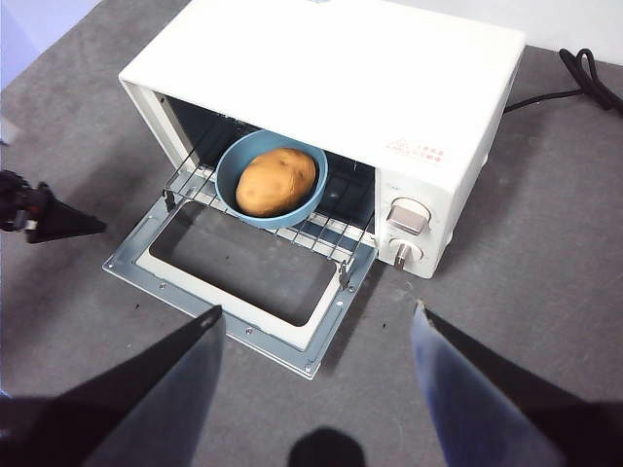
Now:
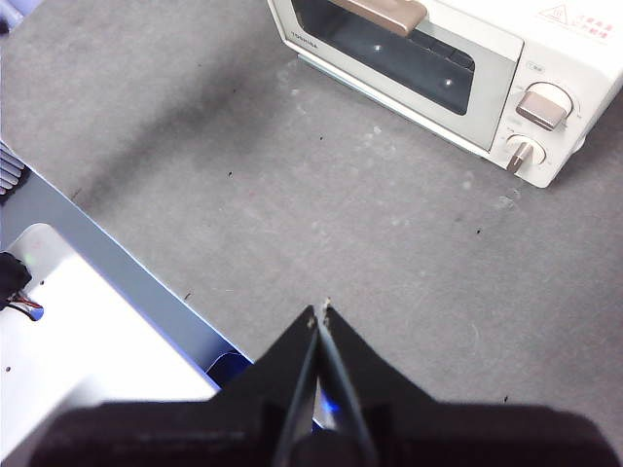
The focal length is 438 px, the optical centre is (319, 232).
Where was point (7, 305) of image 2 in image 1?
out of view
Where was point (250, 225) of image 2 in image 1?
hidden
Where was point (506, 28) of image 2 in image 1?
[363, 160]
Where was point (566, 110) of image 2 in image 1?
[425, 217]
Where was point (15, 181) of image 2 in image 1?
out of view
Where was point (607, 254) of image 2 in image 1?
[496, 328]
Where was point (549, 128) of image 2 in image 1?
[415, 234]
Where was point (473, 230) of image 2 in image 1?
[379, 324]
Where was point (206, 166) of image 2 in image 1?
[112, 302]
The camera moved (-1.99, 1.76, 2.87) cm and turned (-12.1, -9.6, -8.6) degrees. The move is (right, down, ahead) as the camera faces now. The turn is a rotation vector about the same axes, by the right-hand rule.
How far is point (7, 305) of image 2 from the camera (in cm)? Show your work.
Match in image 1: out of view, so can't triangulate
Estimated depth ≈ 52.6 cm
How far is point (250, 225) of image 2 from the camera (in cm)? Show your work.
Match in image 1: hidden, so can't triangulate
Estimated depth ≈ 52.0 cm
